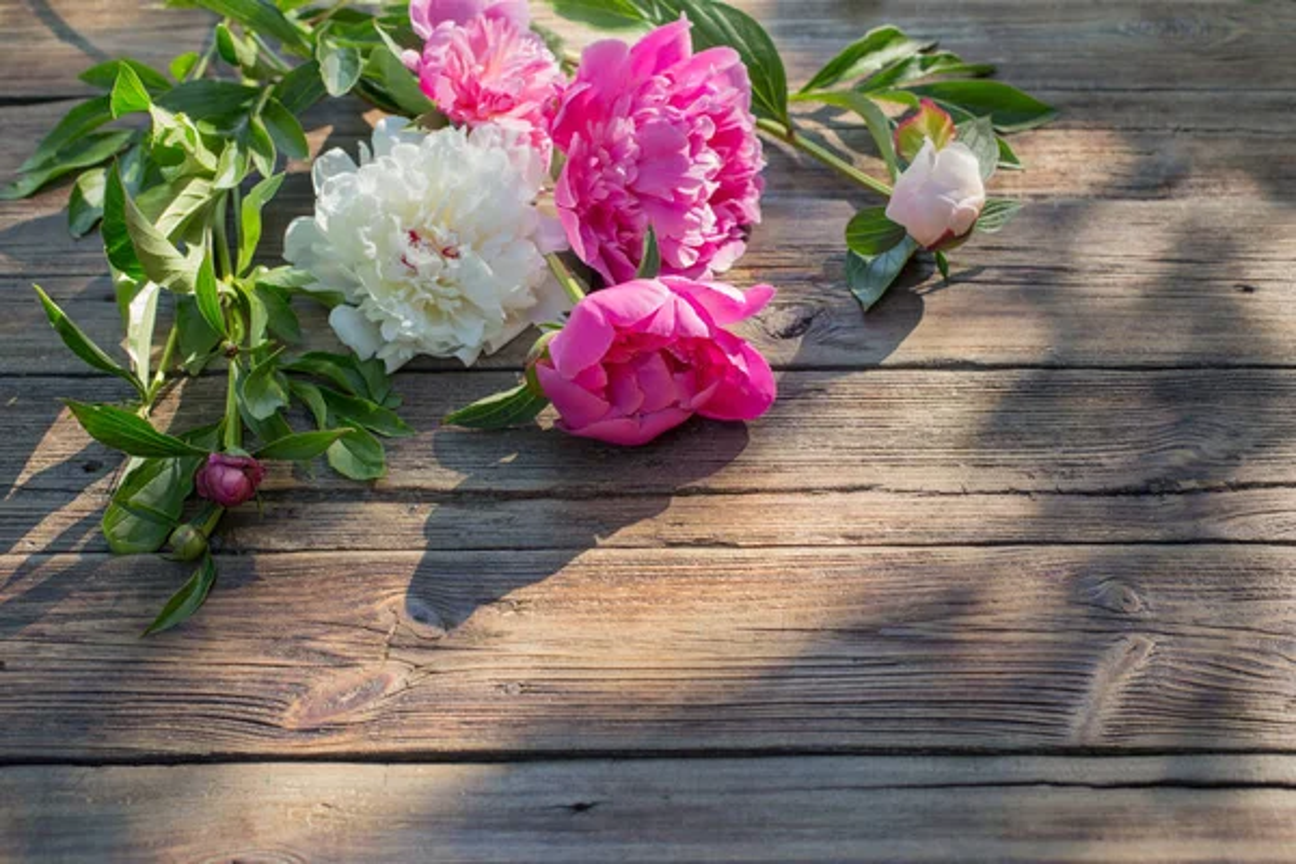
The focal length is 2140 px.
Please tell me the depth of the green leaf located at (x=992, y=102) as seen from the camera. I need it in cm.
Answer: It's roughly 115 centimeters from the lens.
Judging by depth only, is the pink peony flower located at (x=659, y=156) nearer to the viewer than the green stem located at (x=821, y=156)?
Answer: yes
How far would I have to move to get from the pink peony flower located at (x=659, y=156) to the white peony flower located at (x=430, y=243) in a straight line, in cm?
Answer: Roughly 11 centimeters in a straight line.
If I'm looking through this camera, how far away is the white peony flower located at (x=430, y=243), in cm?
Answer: I'd say 97 centimeters.
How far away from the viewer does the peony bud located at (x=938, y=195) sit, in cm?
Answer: It's about 101 centimeters away.
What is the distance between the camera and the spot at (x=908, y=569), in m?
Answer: 0.93 meters, roughly.
